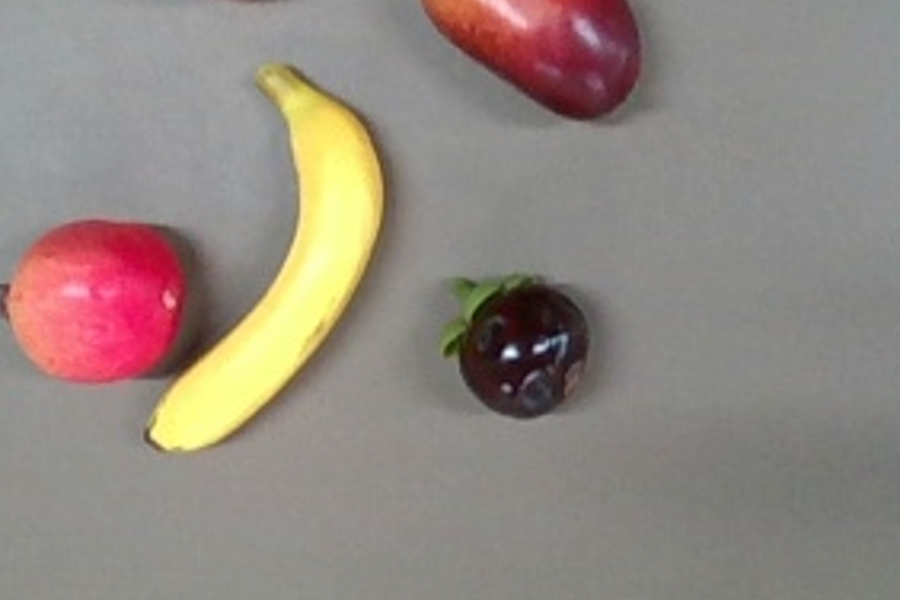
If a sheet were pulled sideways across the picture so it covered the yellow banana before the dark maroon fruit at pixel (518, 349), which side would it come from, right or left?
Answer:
left
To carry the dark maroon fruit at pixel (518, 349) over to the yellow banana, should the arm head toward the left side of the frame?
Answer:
yes
